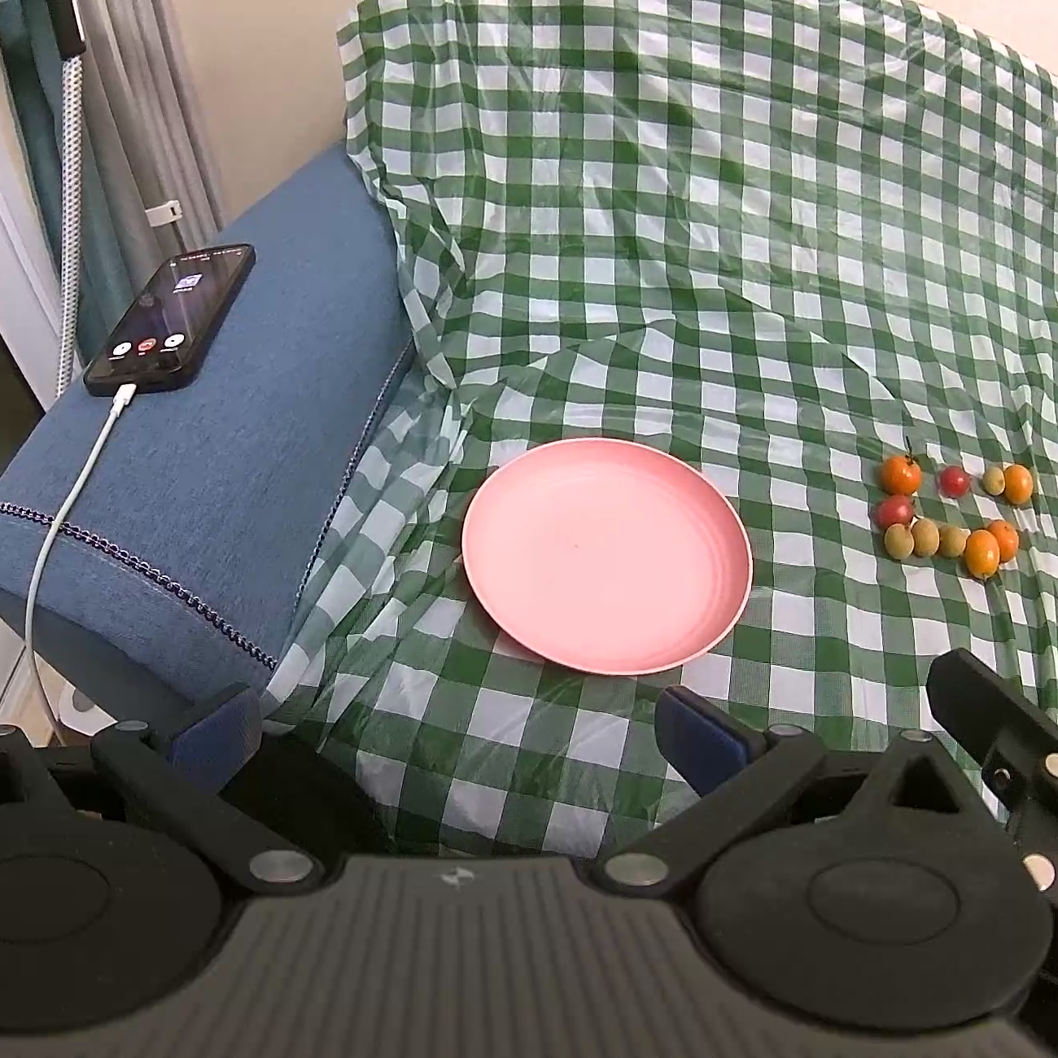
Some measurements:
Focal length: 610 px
Which one is deeper in the image, the checked cloth or the pink plate?
the checked cloth
Planning a pinch grasp: is the pink plate narrower than the 250 millimetres finger gap? Write 1 for yes and 0 for no.
1
the depth at the yellowish fruit @ (923, 531)?
383 millimetres
